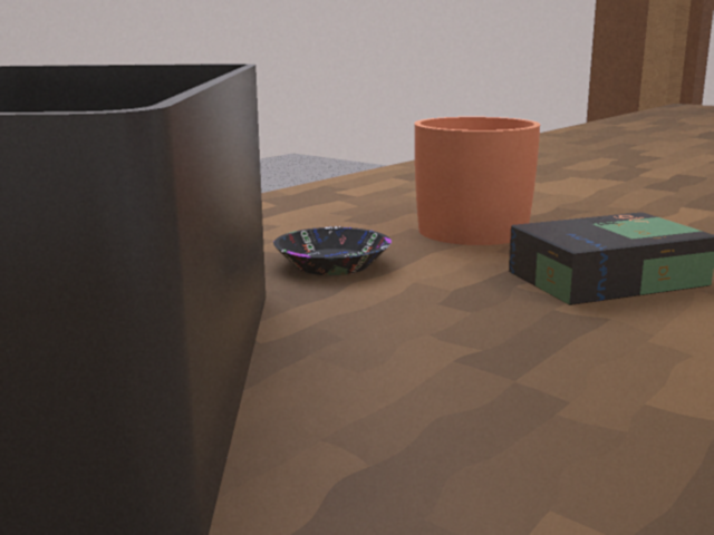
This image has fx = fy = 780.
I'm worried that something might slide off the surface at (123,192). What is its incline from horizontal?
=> about 90 deg
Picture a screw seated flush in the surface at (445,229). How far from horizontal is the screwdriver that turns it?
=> about 6 deg
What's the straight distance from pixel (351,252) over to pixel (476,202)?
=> about 3.2 inches
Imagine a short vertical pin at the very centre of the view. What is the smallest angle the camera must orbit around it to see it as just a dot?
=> about 73 deg
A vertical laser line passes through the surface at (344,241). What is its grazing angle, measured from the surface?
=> about 43 deg
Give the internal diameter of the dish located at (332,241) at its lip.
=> about 2.3 inches
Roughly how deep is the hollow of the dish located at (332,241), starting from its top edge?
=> about 0.4 inches
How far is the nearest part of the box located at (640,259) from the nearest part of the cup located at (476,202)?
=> about 2.0 inches
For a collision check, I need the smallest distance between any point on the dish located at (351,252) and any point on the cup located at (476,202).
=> about 1.8 inches
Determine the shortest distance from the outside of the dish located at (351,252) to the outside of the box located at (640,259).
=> about 2.5 inches
